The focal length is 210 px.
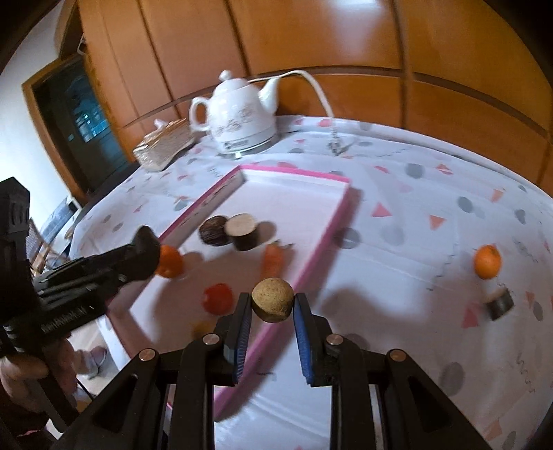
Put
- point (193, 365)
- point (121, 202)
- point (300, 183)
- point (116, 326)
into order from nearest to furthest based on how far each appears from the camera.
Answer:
point (193, 365)
point (116, 326)
point (300, 183)
point (121, 202)

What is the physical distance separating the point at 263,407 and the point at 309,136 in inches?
19.23

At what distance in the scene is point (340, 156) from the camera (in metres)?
0.35

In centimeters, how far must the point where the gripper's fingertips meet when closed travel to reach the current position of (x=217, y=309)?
7.5

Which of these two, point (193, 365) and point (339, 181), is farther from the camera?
point (339, 181)

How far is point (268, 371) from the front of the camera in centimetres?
15.0

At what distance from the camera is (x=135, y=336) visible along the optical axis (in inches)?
7.48

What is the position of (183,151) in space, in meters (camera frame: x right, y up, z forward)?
(-0.280, 0.281, 0.587)

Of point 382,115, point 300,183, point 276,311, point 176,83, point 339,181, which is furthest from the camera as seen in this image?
point 176,83

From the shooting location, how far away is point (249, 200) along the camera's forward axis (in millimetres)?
307

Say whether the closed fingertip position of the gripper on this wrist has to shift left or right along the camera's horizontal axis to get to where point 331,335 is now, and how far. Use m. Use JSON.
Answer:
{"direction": "right", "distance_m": 0.024}

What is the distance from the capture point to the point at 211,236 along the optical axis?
0.24 metres

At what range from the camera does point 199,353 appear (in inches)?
2.70

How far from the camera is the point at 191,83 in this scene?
1.731ft

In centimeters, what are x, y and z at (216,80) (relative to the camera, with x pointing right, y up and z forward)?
(-16.6, 47.9, 48.4)

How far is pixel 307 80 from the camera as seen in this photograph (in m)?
0.38

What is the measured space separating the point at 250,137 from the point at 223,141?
61 mm

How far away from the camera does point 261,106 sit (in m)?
0.38

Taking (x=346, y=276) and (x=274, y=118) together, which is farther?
(x=274, y=118)

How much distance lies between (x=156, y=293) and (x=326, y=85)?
0.51 m

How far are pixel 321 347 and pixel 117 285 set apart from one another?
0.14 metres

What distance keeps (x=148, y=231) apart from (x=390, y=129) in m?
0.46

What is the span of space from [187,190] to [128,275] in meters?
0.29

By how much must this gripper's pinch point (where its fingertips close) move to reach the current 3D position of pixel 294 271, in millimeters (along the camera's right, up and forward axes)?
(21, 6, 79)

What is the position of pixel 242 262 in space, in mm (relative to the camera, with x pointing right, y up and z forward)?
(-32, -24, 231)

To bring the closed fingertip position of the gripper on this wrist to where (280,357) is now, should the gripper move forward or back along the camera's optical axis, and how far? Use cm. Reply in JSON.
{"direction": "forward", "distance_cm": 2.7}

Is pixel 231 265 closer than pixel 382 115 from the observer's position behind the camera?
Yes
